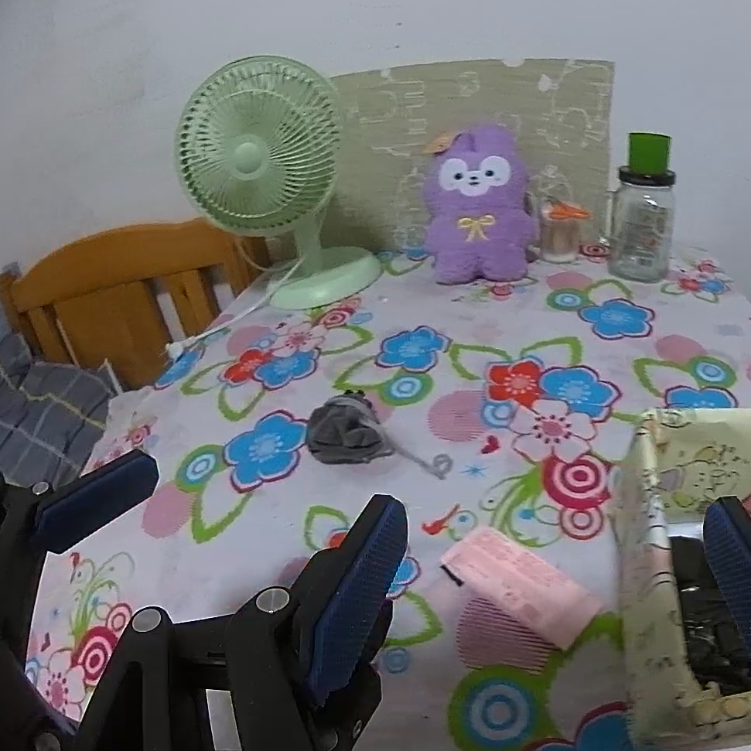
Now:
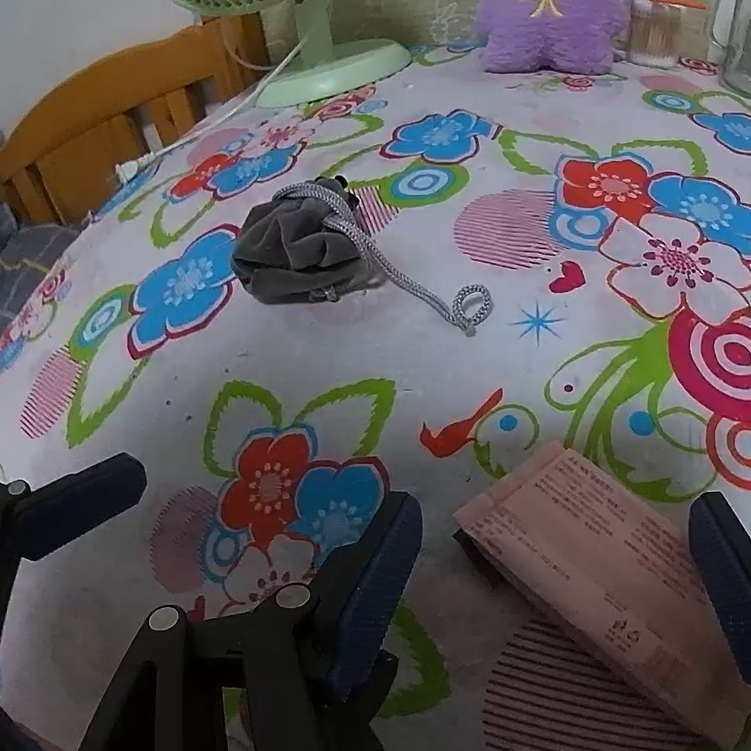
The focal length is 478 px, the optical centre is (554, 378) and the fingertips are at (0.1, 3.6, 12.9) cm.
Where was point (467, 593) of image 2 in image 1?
[446, 588]
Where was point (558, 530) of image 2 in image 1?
[484, 560]
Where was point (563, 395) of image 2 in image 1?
[488, 504]
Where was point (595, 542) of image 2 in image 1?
[500, 563]
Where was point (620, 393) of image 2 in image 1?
[516, 501]
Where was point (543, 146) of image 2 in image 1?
[477, 356]
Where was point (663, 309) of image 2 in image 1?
[541, 457]
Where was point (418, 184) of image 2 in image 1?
[403, 388]
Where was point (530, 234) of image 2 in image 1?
[470, 420]
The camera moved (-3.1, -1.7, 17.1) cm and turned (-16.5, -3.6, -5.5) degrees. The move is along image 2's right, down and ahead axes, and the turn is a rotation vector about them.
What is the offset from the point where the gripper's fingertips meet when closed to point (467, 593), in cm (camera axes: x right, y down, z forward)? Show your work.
In image 1: (446, 588)
Lens distortion: too large to triangulate
Depth ≈ 11.6 cm
Right of the camera ≈ -2.3 cm
Down from the camera ≈ 5.7 cm
From the fingertips = (right, down, depth) - fingertips = (-2.3, 5.7, 11.6) - (0.1, 3.6, 12.9) = (-2.4, 2.1, -1.3) cm
If I closed now, would that point be between the fingertips? maybe
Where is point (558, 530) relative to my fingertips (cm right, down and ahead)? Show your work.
In image 1: (484, 560)
Lens distortion: too large to triangulate
Depth ≈ 12.0 cm
Right of the camera ≈ 0.1 cm
Down from the camera ≈ 4.0 cm
From the fingertips = (right, down, depth) - fingertips = (0.1, 4.0, 12.0) - (0.1, 3.6, 12.9) = (0.0, 0.4, -0.9) cm
If I closed now, would that point be between the fingertips? yes
